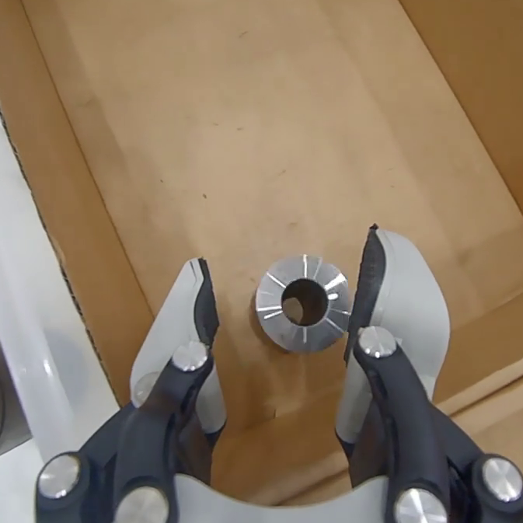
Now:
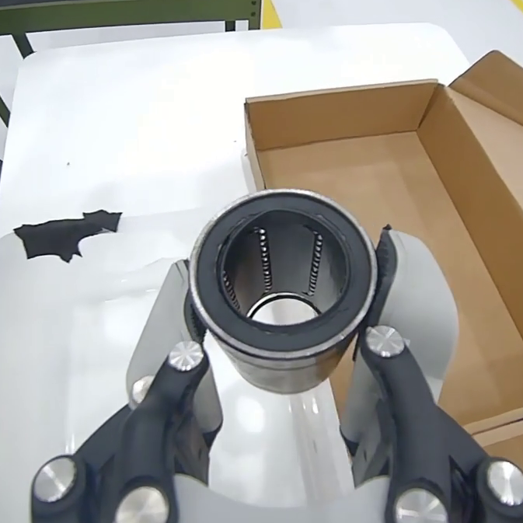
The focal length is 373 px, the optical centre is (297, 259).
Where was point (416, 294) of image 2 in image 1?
moved
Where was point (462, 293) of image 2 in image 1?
[412, 142]
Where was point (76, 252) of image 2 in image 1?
out of view
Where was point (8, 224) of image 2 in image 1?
out of view
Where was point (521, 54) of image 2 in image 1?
out of view
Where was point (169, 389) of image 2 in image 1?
on the gripper
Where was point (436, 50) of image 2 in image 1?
out of view
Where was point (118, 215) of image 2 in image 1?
out of view
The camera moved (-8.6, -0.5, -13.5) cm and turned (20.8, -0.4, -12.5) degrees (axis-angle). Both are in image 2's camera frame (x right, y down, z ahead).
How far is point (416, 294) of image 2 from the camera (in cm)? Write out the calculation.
Match in image 1: it moved, so can't triangulate
Depth ≈ 9.9 cm
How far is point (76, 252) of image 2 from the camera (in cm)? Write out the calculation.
Match in image 1: out of view, so can't triangulate
Depth ≈ 26.1 cm
